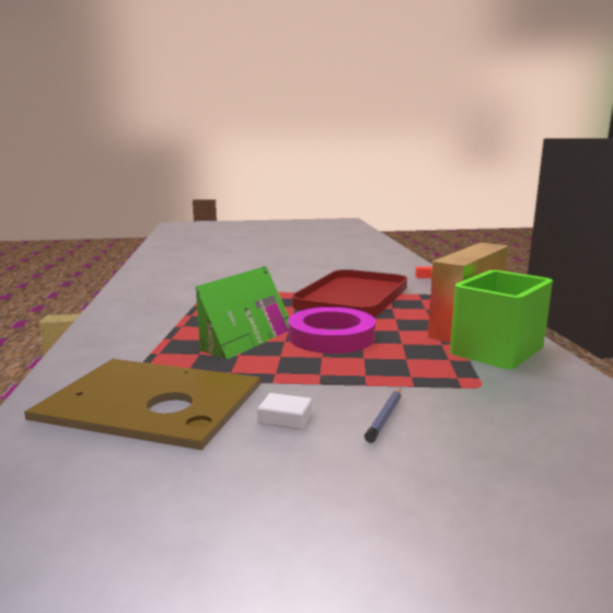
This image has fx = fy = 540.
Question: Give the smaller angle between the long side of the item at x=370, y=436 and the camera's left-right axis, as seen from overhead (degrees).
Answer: 66 deg.

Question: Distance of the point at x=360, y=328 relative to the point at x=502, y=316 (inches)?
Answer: 6.6 in.

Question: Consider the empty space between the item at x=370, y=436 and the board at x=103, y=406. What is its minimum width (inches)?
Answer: 5.0 in.

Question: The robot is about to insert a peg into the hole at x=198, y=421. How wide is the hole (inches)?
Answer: 0.9 in.

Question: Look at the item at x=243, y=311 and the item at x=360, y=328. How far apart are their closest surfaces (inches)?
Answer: 0.2 in.

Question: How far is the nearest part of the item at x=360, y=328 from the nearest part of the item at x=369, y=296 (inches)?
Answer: 1.2 in.

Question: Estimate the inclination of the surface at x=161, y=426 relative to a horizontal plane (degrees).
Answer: 0 deg.

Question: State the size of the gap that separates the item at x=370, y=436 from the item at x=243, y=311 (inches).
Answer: 8.1 in.

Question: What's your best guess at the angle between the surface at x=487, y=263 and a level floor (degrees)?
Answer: 89 deg.

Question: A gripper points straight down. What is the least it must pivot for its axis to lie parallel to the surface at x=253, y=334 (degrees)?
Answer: 29 deg.

